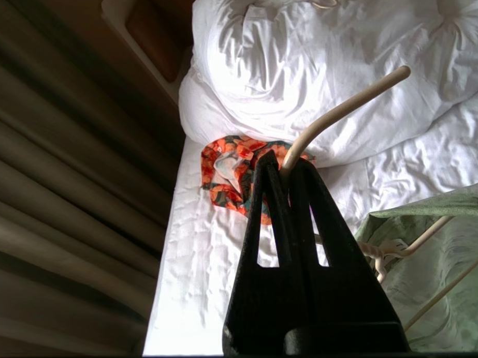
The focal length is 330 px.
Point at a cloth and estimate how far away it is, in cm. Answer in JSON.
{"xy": [230, 155], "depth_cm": 103.9}
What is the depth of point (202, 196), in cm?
114.0
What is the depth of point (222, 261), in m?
0.941
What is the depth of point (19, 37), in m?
1.481
